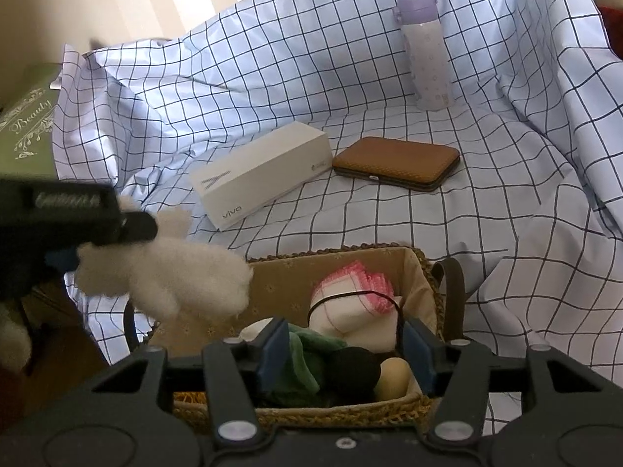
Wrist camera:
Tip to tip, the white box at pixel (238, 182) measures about seven inches.
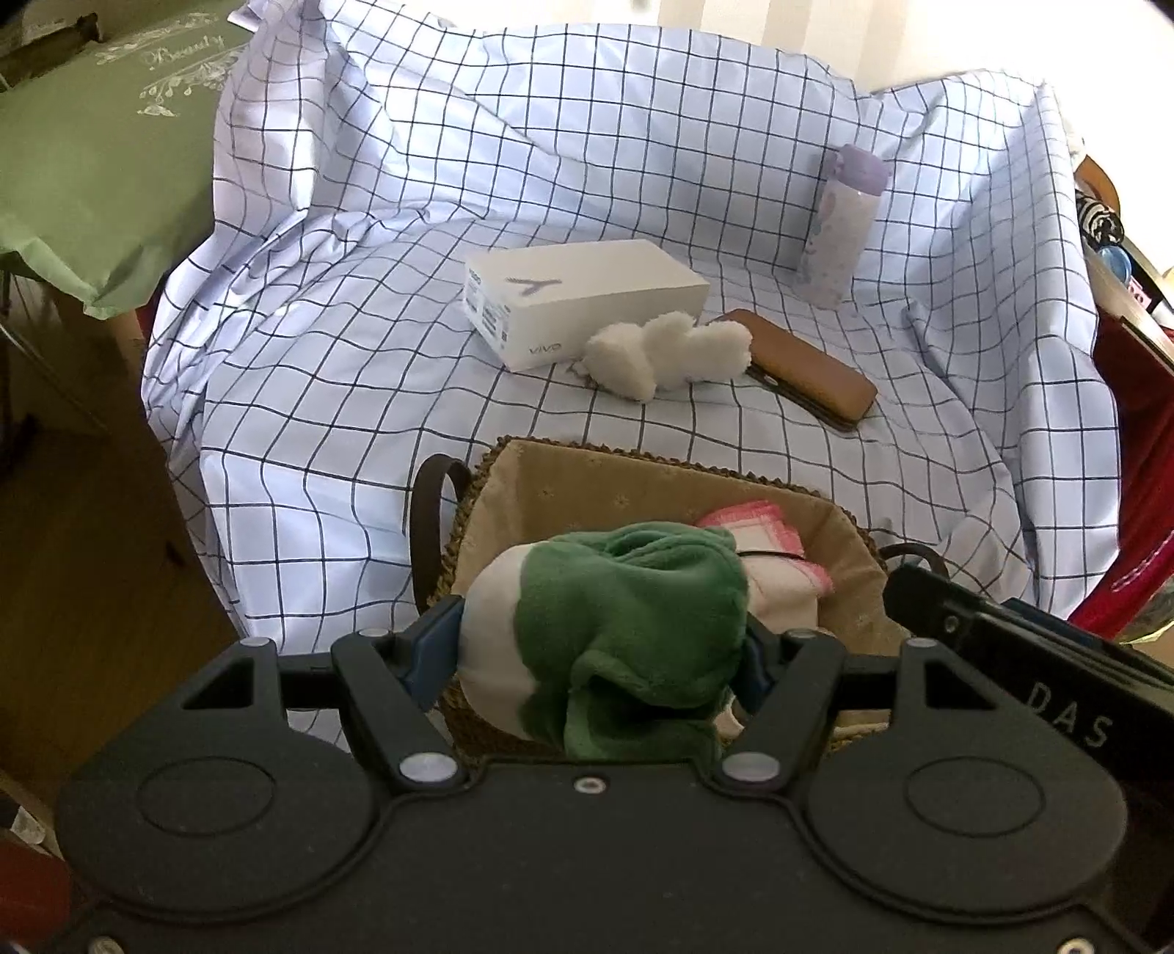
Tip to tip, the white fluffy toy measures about four inches.
